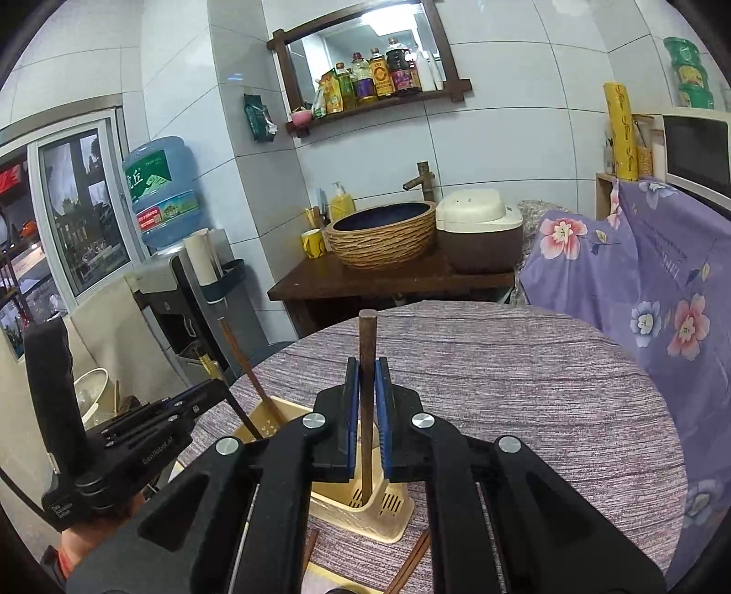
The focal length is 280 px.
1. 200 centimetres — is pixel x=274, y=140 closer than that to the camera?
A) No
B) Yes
B)
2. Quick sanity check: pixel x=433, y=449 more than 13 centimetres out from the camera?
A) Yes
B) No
B)
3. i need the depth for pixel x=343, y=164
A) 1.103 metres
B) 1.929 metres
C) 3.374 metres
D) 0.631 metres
A)
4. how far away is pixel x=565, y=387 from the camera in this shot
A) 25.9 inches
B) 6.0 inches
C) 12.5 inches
C)
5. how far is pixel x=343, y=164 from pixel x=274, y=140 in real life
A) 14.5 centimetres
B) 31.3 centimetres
B)
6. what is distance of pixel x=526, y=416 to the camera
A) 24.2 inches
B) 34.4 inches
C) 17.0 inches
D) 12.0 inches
D)
